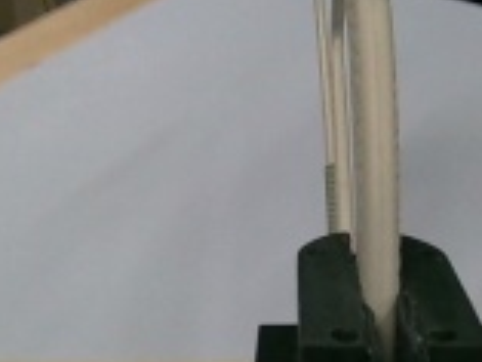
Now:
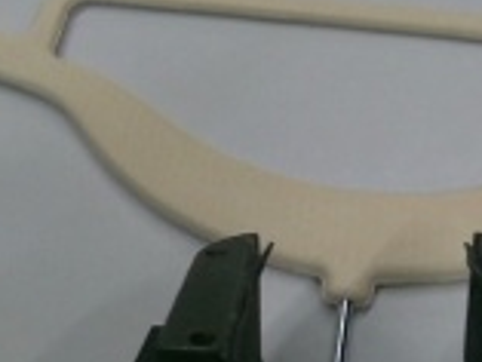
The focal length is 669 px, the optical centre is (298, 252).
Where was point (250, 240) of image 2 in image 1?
on the gripper
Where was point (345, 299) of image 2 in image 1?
out of view
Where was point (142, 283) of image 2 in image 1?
out of view
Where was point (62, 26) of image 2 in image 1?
out of view
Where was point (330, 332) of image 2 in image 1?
out of view
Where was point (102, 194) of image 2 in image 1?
out of view
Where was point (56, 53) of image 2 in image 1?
out of view
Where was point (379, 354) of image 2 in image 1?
out of view
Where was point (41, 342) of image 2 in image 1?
out of view
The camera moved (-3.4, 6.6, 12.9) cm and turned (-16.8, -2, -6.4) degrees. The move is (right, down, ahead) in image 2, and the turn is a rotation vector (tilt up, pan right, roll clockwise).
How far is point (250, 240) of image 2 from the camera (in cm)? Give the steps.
In image 1: it moves with the camera, so can't triangulate
Depth ≈ 9.7 cm
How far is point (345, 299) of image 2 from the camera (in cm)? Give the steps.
In image 1: out of view, so can't triangulate
Depth ≈ 12.4 cm
